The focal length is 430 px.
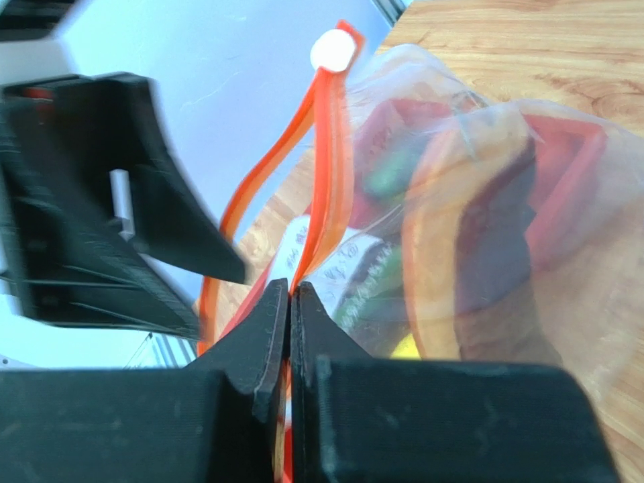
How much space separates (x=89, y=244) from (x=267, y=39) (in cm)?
68.5

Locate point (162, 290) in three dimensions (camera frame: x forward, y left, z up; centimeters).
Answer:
(18.2, 6.9, -2.1)

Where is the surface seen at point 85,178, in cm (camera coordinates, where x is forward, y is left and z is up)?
(20.0, 11.4, 3.0)

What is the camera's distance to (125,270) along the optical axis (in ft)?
0.588

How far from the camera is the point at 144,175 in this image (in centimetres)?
22.2

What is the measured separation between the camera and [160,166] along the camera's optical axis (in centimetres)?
21.7

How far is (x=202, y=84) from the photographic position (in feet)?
2.376

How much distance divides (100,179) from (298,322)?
0.520 feet

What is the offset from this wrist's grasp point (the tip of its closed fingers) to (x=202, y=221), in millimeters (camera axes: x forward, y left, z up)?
(77, 51, 27)

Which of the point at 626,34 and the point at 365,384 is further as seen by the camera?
the point at 626,34

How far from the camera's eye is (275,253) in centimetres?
71.1

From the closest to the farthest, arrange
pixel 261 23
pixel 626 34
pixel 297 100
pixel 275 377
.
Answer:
1. pixel 275 377
2. pixel 626 34
3. pixel 261 23
4. pixel 297 100

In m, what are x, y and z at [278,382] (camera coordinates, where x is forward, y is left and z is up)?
(0.078, 0.008, -0.026)

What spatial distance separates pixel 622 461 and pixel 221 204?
675 mm

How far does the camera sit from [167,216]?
0.230m

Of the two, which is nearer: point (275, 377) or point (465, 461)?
point (465, 461)

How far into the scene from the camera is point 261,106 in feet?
2.595

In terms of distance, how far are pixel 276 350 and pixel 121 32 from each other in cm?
71.5

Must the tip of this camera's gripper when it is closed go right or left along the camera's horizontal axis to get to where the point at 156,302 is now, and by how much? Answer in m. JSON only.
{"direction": "left", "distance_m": 0.061}

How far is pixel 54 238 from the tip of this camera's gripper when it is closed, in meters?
0.109

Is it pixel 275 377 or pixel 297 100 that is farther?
pixel 297 100

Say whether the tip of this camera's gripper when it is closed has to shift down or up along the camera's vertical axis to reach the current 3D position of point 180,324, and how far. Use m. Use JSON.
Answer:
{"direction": "down", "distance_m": 0.020}

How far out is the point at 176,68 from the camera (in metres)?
0.697

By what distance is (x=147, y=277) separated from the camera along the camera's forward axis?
0.589ft

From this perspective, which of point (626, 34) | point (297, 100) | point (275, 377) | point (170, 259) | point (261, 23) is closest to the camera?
point (275, 377)

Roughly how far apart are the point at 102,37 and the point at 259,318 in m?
0.694

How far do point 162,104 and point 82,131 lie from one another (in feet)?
1.846
